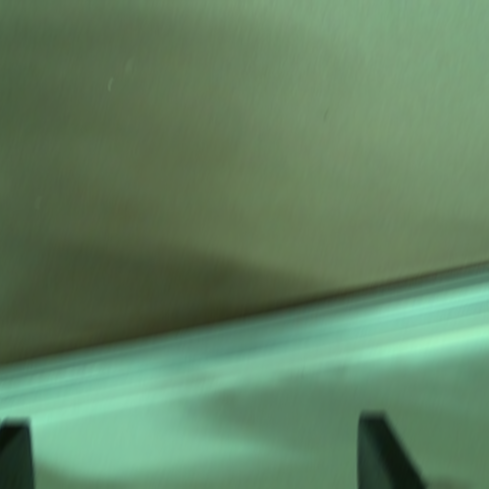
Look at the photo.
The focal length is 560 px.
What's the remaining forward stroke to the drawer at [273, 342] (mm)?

approximately 38 millimetres

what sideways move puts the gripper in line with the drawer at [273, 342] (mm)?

right 24 millimetres

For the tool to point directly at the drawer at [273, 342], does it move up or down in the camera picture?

up

